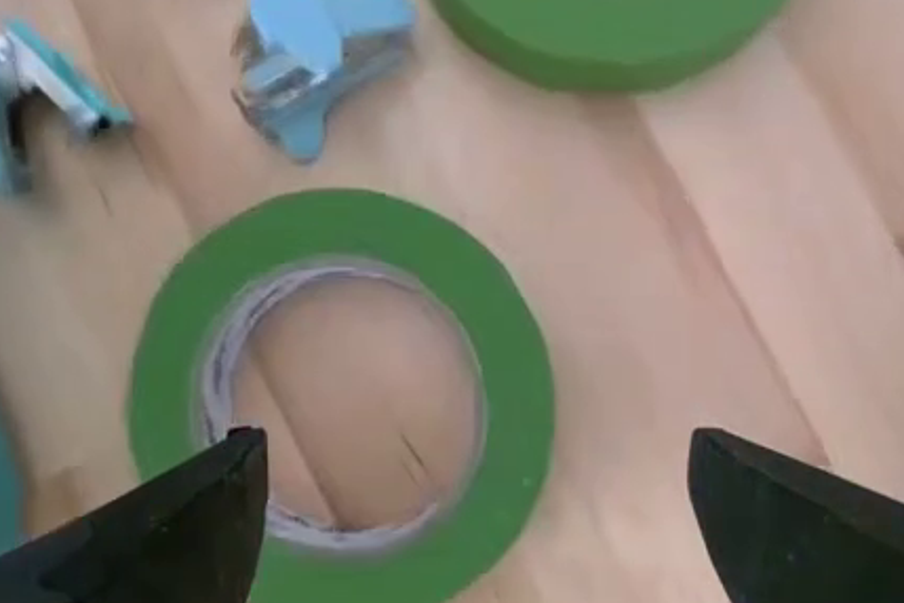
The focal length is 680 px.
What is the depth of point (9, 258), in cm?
21.7
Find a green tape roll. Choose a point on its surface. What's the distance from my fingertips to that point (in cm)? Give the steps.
Where the fingertips would meet: at (488, 465), depth ≈ 11.0 cm
Green tape roll: at (580, 36), depth ≈ 17.9 cm
Forward = object depth − fingertip depth = 17.9 − 11.0 = 6.9 cm
Right of the fingertips ≈ 3.1 cm
Down from the fingertips ≈ -10.0 cm
Straight-line distance = √(forward² + right² + down²) = √(6.9² + 3.1² + (-10.0)²) = 12.5 cm
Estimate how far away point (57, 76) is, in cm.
19.8
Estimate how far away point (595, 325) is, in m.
0.204
